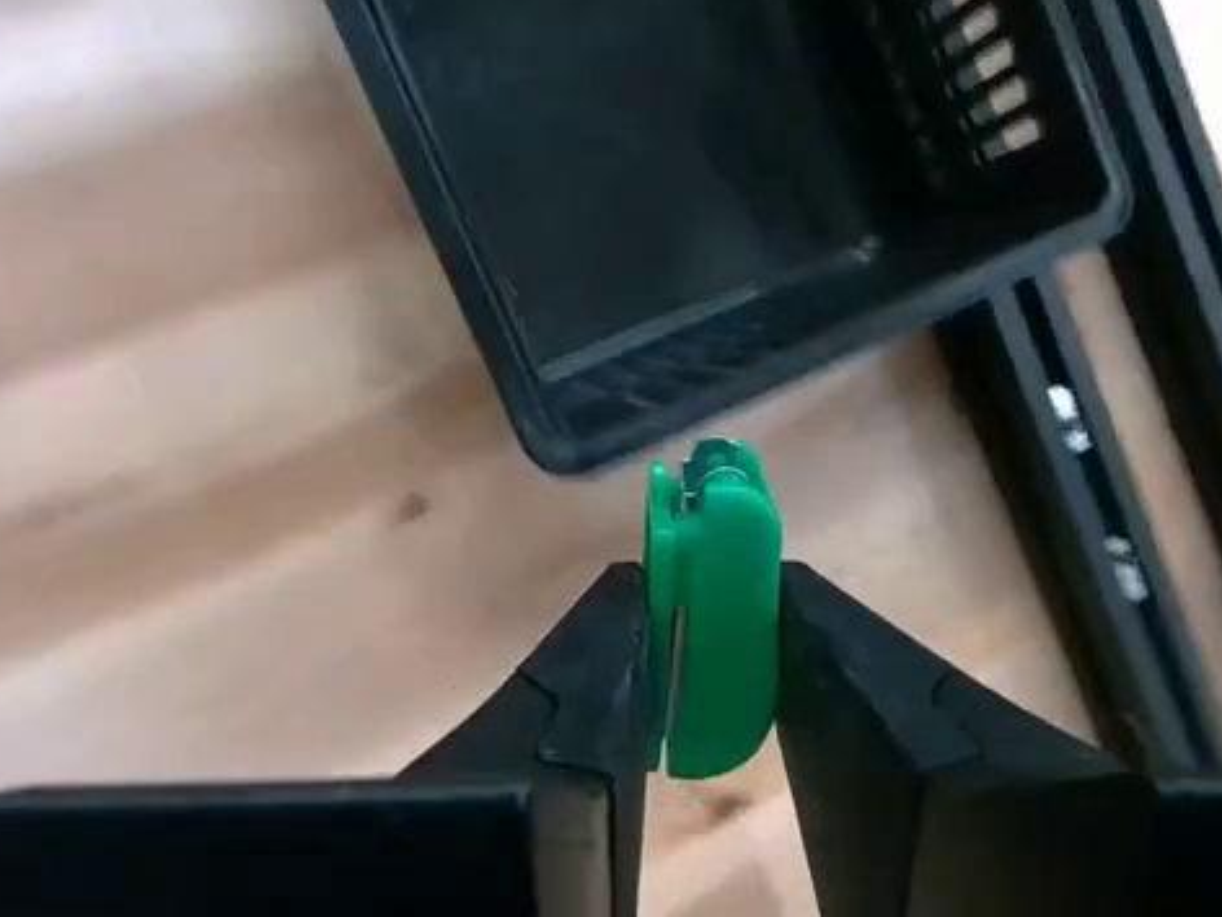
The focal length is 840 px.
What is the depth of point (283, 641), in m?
0.140
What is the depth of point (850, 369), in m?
0.176
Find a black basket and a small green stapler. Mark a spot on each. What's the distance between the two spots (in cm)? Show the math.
Black basket: at (726, 221), depth ≈ 17.6 cm
Small green stapler: at (713, 581), depth ≈ 9.2 cm
Offset in the image plane ≈ 6.4 cm
Depth offset = 17.6 - 9.2 = 8.4 cm
Straight-line distance = sqrt(offset in the image plane^2 + depth offset^2) = sqrt(6.4^2 + 8.4^2) = 10.6 cm
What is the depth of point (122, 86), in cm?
13.6
